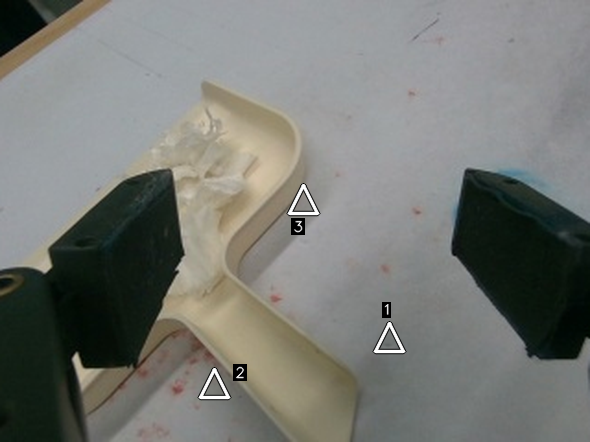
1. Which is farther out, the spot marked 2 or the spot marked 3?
the spot marked 3
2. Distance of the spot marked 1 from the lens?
around 14.3cm
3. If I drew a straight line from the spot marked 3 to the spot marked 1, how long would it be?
around 7.4cm
